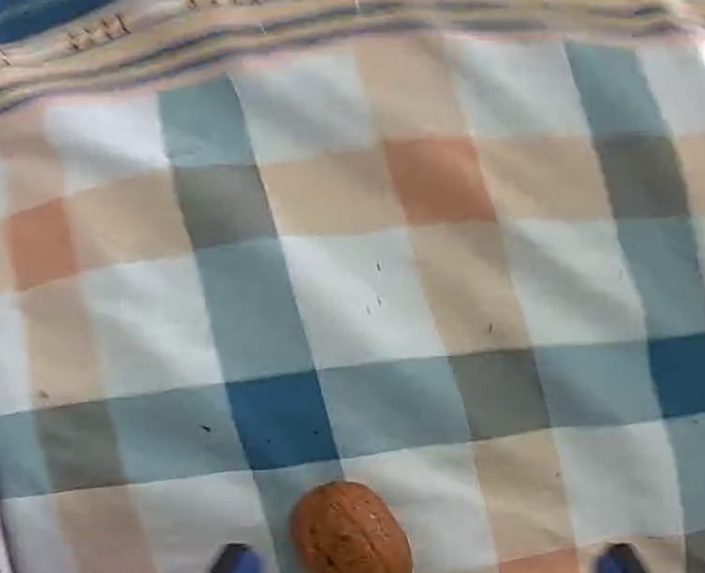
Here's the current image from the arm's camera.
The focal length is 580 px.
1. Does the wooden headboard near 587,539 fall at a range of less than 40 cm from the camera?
There isn't a wooden headboard in this view.
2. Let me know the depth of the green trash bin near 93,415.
The camera can't see the green trash bin from here.
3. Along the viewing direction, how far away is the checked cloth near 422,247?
18 cm
